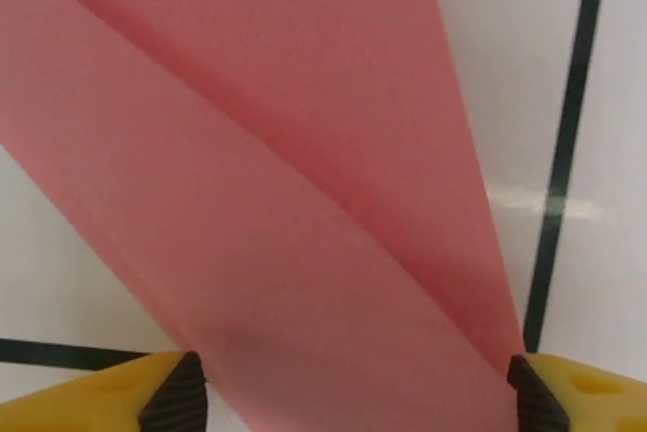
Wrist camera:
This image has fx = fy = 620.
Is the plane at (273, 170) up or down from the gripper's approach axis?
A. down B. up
B
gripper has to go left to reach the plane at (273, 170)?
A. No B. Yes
B
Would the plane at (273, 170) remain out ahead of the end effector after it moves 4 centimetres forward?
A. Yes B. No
B
